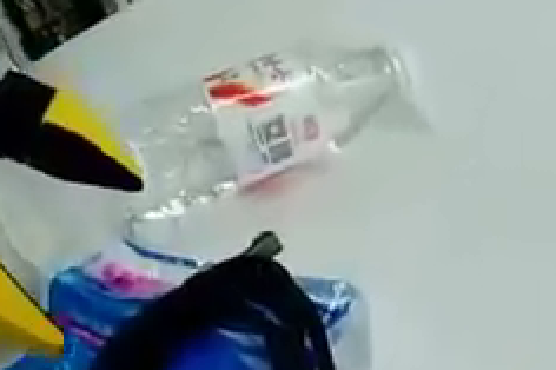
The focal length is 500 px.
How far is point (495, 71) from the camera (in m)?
0.29
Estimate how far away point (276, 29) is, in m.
0.38
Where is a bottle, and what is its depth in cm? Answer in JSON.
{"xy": [248, 123], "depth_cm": 22.4}
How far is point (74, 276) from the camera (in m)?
0.19
